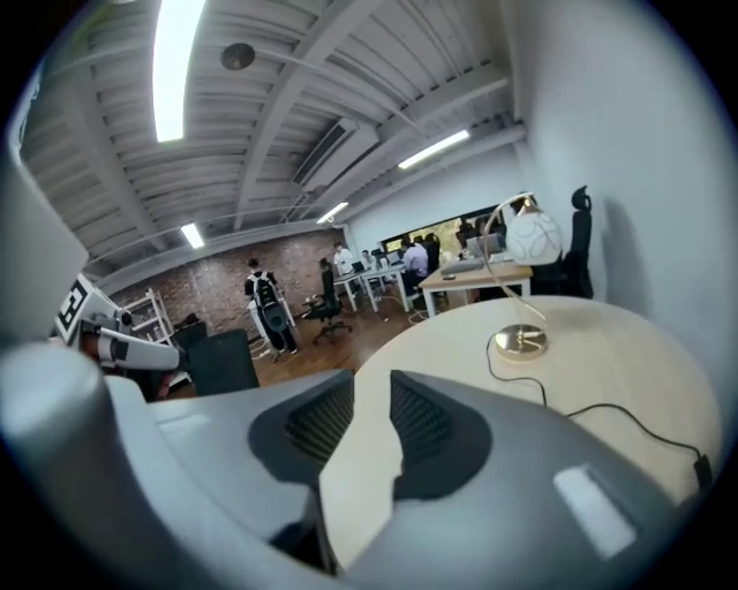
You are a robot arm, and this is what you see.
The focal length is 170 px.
Operator: How far back from the lens is the spot at (x=362, y=188)?
Robot: 4.24 m
Operator: What depth does the camera see the spot at (x=460, y=142) at?
Robot: 2.30 m
Operator: Guess how far the spot at (x=220, y=326) is from the lens.
Robot: 3.22 m
